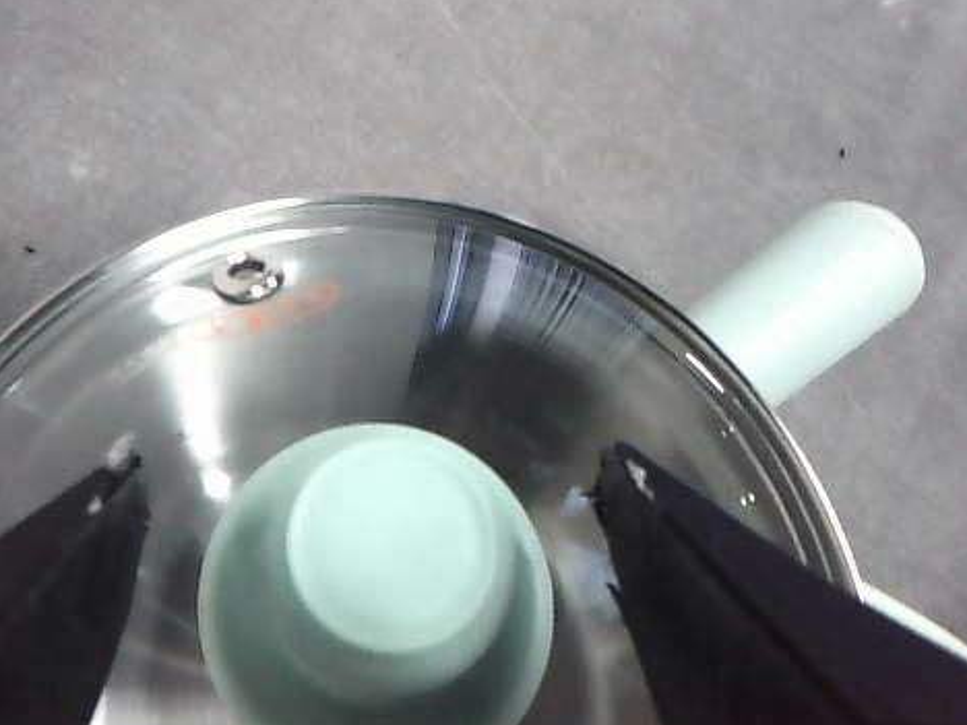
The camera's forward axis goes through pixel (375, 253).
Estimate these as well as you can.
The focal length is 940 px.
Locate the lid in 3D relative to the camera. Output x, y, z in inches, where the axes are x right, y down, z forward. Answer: (-0.4, 1.0, 7.3)
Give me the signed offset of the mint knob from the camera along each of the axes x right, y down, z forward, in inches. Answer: (0.0, 1.5, 4.3)
